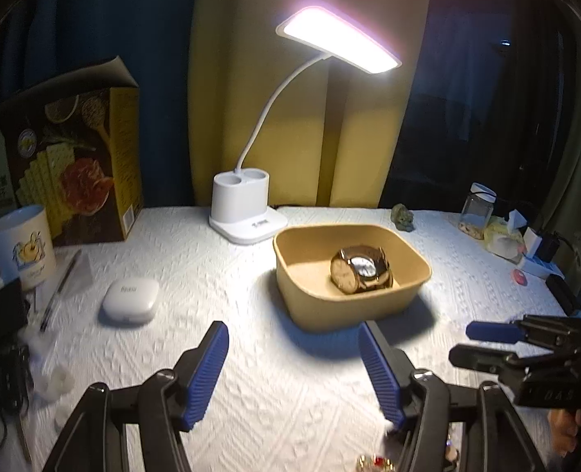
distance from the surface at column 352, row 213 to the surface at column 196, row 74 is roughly 15 in
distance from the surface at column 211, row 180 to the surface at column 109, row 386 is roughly 14 in
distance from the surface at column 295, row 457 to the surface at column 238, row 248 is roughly 10 in
